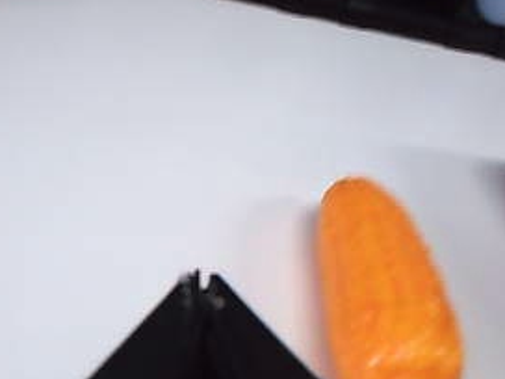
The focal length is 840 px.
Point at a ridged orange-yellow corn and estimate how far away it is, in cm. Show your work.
Location: (396, 344)
Opposite edges: (325, 314), (443, 286)
Size in the image = √((443 - 325)² + (314 - 286)²) = 121 px
Real size ≈ 4.7 cm
Depth = focal length · real size / size in the image = 840 · 4.7 / 121 = 32.6 cm
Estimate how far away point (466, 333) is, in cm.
38.9
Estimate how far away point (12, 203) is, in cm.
36.2
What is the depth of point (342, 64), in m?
0.570
